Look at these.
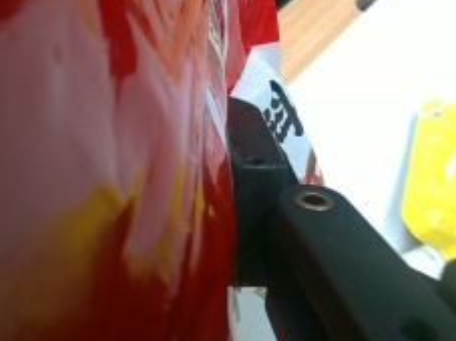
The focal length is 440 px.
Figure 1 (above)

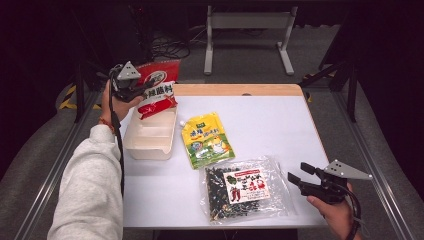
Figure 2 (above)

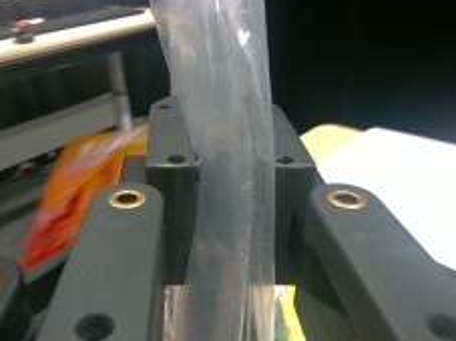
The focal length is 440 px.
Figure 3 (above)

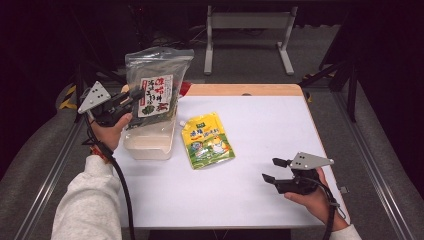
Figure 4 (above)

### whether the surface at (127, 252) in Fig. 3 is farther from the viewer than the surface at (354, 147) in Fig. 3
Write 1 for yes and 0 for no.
0

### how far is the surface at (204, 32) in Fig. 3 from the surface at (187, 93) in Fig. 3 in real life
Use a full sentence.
A straight line from the surface at (187, 93) in Fig. 3 to the surface at (204, 32) in Fig. 3 would be 1.3 cm long.

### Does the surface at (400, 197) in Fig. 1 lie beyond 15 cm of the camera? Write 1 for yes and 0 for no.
1

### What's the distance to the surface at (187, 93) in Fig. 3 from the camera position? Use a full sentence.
The image puts the surface at (187, 93) in Fig. 3 at a depth of 9.3 cm.

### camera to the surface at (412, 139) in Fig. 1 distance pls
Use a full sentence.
The camera is separated from the surface at (412, 139) in Fig. 1 by 32.0 cm.

